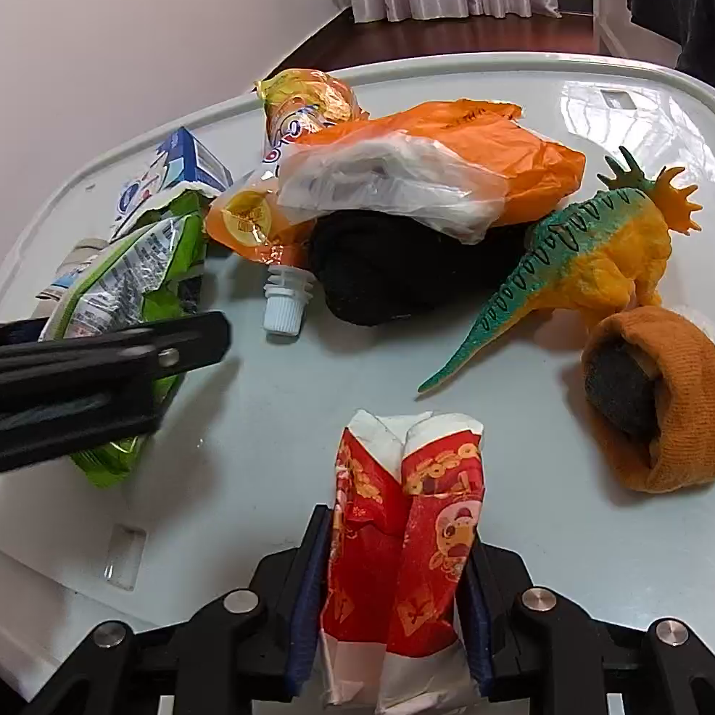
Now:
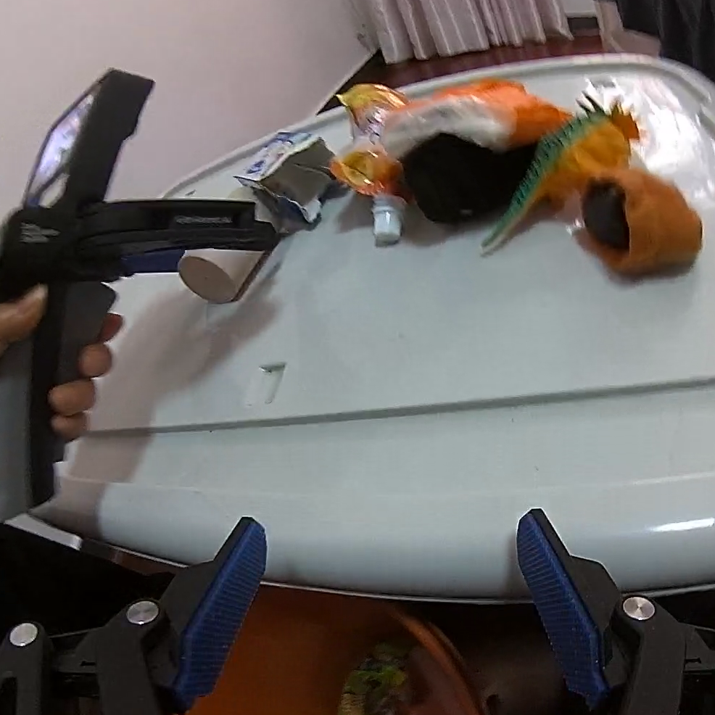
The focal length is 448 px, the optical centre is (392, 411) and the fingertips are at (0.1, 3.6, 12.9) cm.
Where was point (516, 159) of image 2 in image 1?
[493, 240]
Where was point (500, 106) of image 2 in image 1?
[481, 163]
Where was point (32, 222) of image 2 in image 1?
out of view
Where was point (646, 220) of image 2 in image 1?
[692, 443]
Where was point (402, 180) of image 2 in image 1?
[310, 250]
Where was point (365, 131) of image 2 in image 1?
[274, 151]
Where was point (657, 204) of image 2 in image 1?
[714, 418]
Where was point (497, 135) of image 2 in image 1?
[469, 219]
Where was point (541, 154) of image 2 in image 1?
[537, 253]
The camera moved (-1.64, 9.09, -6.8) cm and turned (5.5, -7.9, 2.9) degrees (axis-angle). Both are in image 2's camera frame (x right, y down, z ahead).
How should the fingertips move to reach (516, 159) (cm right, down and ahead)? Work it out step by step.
Same point in image 1: (493, 240)
Lens distortion: too large to triangulate
Estimated depth ≈ 20.3 cm
Right of the camera ≈ 6.5 cm
Down from the camera ≈ -13.4 cm
Offset = (right, down, depth) − fingertips = (6.5, -13.4, 20.3) − (0.1, 3.6, 12.9) = (6.4, -17.0, 7.4) cm
Between the fingers? no
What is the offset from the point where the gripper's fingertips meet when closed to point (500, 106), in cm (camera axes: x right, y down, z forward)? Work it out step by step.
Same point in image 1: (481, 163)
Lens distortion: too large to triangulate
Estimated depth ≈ 17.7 cm
Right of the camera ≈ 5.3 cm
Down from the camera ≈ -15.0 cm
Offset = (right, down, depth) − fingertips = (5.3, -15.0, 17.7) − (0.1, 3.6, 12.9) = (5.2, -18.6, 4.8) cm
Between the fingers? no
